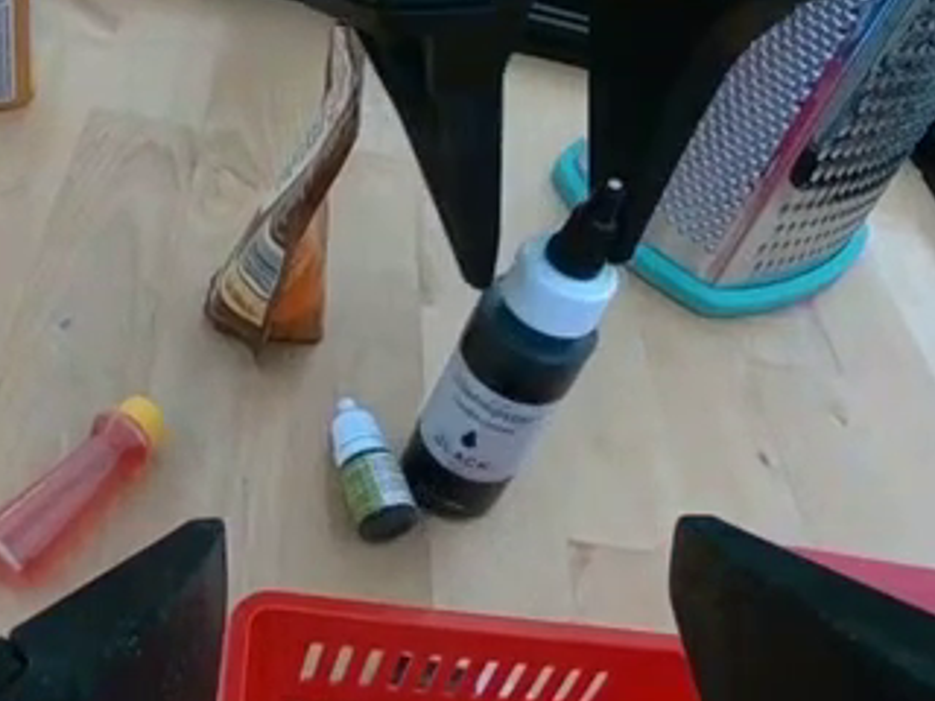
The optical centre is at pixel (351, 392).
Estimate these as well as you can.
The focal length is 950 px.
(1) From the gripper's fingertips, what is the position of the grater, in mm? Axes: x forward, y left, z up.
Solution: (234, -166, 129)
(2) From the gripper's fingertips, what is the position of the dark bottle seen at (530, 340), in mm? Axes: x forward, y left, z up.
Solution: (150, -38, 34)
(3) quick one: x, y, z of the small red tube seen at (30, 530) from the camera in mm? axes x forward, y left, z up.
Solution: (252, 86, -36)
